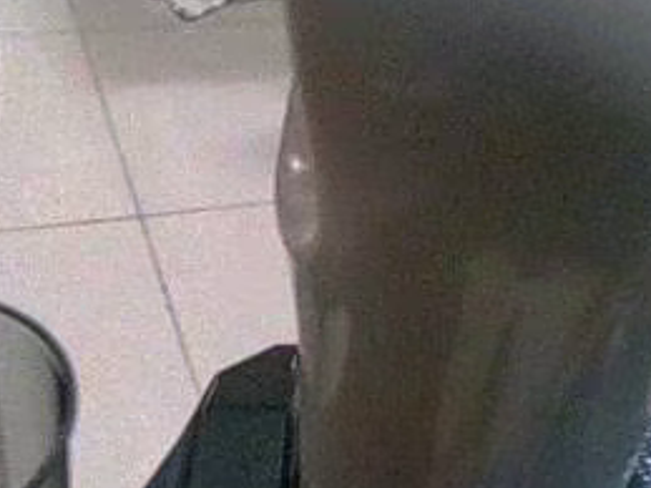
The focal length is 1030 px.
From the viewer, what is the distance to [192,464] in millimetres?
71

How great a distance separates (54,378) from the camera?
0.689 meters

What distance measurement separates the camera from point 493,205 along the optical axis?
63mm

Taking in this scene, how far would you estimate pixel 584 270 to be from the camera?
6.5cm
